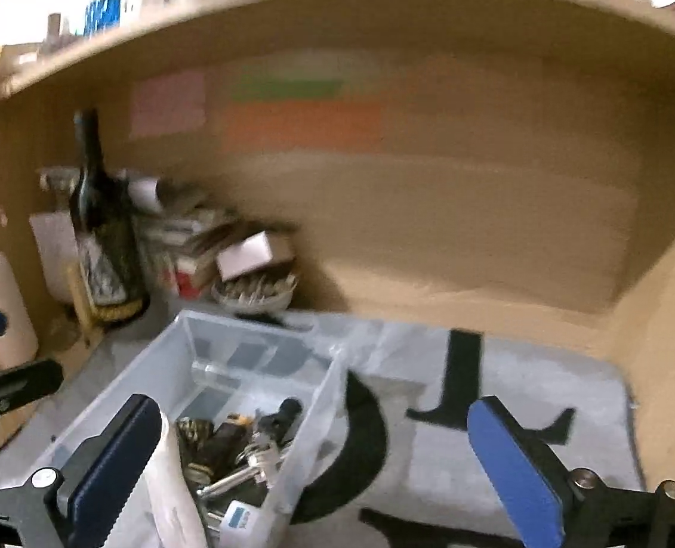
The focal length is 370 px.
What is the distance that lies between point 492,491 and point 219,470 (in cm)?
23.2

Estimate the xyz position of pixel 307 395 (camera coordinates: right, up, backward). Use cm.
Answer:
(-2.9, -11.8, -34.4)

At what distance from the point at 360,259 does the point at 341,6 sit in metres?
0.332

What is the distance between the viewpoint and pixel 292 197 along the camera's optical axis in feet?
1.552

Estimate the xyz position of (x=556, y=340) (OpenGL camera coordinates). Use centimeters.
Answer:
(30.8, -8.8, -44.1)

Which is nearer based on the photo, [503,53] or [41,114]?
[503,53]

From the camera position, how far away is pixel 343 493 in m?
0.259

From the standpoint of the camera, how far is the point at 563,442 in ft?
0.937

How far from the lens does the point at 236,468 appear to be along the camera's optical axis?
264 mm

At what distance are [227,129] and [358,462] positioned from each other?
1.405 feet

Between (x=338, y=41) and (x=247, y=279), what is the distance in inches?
11.93

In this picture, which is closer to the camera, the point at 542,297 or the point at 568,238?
the point at 568,238

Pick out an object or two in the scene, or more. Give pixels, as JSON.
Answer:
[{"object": "clear bin", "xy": [113, 404]}]

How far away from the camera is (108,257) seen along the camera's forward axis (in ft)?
1.188

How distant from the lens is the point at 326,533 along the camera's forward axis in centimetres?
22.6

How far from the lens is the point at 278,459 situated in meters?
0.274

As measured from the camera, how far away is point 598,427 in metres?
0.288

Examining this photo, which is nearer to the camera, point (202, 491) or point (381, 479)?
point (202, 491)
